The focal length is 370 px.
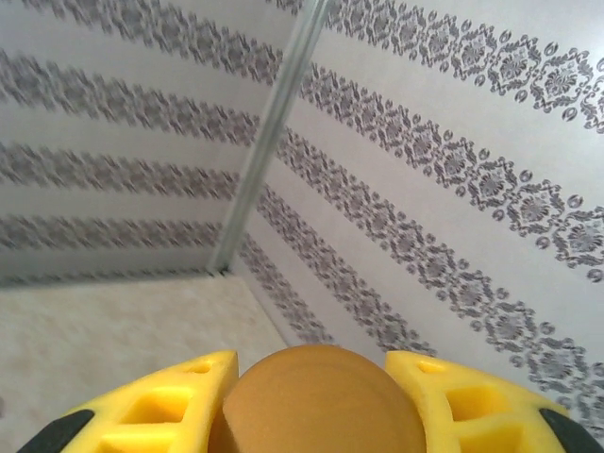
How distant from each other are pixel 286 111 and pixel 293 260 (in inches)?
12.20

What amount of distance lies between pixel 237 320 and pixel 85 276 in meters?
0.326

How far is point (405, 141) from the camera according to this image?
1.869 feet

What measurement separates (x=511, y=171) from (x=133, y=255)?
72.5cm

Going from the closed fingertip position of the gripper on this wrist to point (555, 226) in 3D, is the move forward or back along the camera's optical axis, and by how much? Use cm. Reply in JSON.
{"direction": "forward", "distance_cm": 32.7}

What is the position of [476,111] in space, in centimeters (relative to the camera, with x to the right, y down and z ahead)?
(23.1, -15.7, 48.9)

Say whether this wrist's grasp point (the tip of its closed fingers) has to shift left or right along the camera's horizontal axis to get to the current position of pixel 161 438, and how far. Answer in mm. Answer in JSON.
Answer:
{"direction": "left", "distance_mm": 22}

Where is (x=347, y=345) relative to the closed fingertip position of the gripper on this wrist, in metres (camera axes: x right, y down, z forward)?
(0.079, 0.168, 0.559)

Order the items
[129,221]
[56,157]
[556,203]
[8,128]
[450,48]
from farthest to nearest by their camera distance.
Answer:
[129,221] > [56,157] > [8,128] > [450,48] > [556,203]

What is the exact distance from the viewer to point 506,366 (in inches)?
17.98

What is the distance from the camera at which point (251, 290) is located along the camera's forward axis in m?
0.874

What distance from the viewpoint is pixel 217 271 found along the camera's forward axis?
939mm

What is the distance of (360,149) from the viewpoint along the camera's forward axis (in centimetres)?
63.4

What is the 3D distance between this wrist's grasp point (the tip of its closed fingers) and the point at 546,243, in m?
0.438

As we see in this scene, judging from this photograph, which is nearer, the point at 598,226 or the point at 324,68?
the point at 598,226

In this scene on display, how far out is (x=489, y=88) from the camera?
0.476 meters

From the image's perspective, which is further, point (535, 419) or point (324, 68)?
point (324, 68)

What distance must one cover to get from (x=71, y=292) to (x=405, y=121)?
0.649 metres

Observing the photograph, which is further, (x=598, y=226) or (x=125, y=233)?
(x=125, y=233)

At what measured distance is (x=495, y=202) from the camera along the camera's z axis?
470 millimetres

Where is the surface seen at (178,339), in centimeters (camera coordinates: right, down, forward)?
(-22.4, 19.8, 67.2)

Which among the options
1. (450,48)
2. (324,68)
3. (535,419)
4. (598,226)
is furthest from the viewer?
(324,68)

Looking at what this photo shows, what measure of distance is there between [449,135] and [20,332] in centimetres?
70.4

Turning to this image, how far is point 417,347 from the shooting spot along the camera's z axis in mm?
549

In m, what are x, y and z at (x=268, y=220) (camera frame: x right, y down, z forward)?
(-0.075, -0.022, 0.826)

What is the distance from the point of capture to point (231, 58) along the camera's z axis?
2.202 ft

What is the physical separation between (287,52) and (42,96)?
423 millimetres
